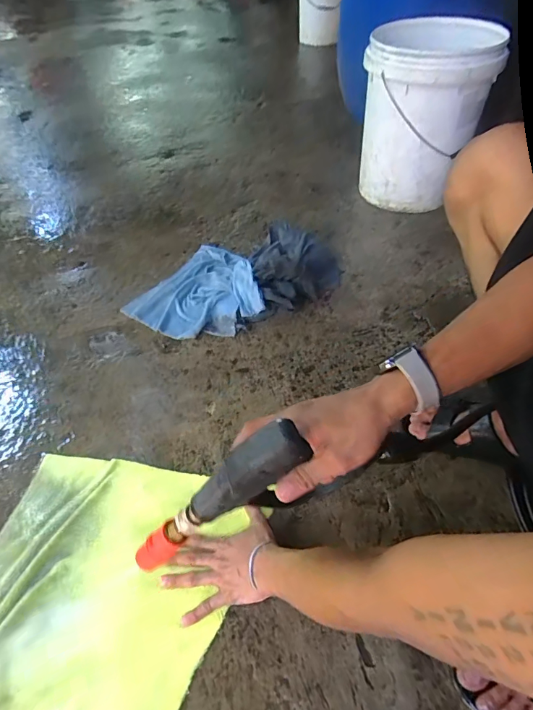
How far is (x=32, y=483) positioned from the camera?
0.66m

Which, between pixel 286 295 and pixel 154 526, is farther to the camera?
pixel 286 295

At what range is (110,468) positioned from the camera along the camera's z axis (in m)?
0.66

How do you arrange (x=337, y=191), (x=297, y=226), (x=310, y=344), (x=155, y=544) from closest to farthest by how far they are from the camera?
(x=155, y=544) → (x=310, y=344) → (x=297, y=226) → (x=337, y=191)

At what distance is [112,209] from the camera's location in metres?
1.23

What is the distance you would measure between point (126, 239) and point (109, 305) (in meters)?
0.27

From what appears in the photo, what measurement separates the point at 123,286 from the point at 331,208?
0.62 m

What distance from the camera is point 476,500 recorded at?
23.98 inches

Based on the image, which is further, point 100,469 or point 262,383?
point 262,383

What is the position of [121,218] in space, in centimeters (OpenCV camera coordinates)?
(-41.6, -39.3, 119.7)

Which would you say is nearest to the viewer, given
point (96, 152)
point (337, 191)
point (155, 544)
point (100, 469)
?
point (155, 544)

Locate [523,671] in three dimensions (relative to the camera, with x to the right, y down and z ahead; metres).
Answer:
(0.115, 0.141, 0.182)

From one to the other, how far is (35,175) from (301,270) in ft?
3.53

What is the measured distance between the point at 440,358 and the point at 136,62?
2.48 metres

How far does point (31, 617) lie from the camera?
1.719 ft

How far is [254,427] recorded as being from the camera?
0.35m

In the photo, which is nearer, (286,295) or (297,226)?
(286,295)

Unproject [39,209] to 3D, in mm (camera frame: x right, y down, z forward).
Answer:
(-682, -439, 1250)

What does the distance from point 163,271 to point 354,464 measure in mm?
832

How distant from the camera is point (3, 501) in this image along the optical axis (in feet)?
2.11

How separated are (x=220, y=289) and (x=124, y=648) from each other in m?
0.65

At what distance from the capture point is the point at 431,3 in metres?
1.36

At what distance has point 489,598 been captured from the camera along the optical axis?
0.661ft
